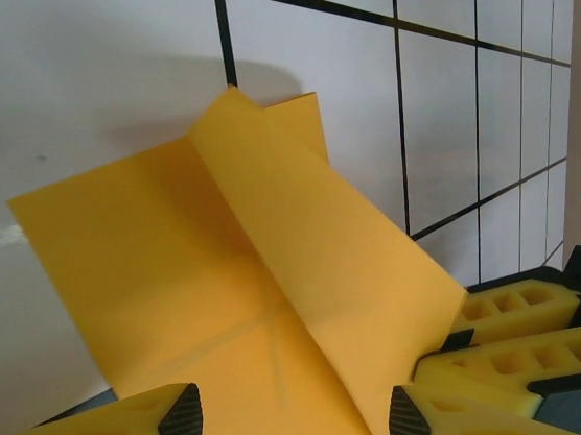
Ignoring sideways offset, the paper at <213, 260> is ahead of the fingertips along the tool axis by 3.8 cm.
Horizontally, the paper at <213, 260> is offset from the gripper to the left.
